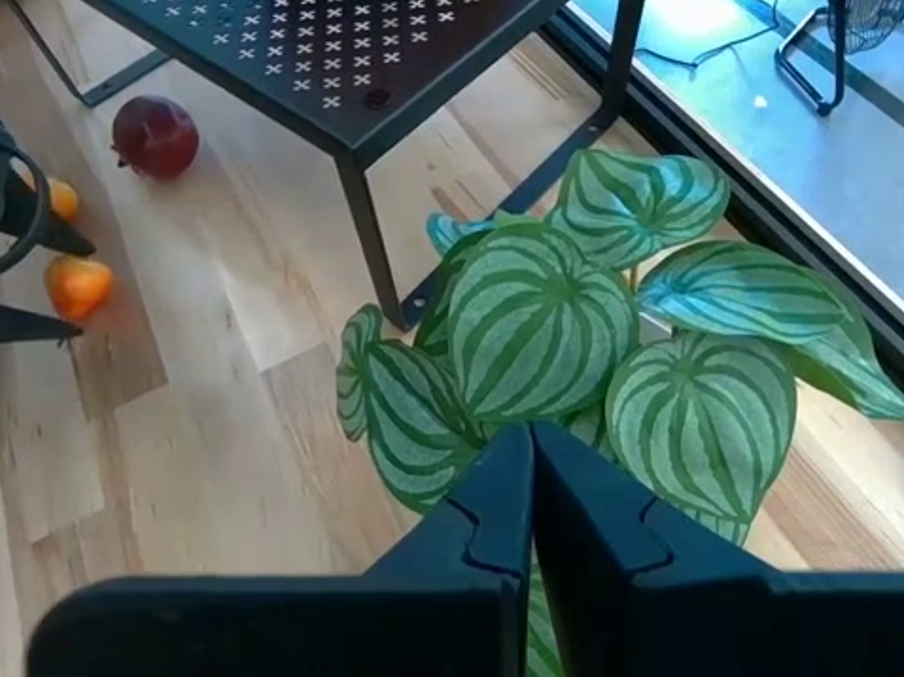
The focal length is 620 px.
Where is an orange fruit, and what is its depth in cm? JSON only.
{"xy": [78, 278], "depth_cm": 33.3}
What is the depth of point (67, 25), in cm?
48.9
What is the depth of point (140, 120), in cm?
37.1
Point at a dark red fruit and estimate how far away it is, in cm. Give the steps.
Pixel: (154, 125)
Endpoints: (146, 173), (164, 99)
Span in the image = sqrt((164 - 146)^2 + (173 - 99)^2) = 76 px
Actual span ≈ 4.6 cm
Distance = focal length * actual span / span in the image = 620 * 4.6 / 76 = 37.5 cm
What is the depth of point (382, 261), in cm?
27.6
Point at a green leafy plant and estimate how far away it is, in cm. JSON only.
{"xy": [524, 354], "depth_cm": 18.2}
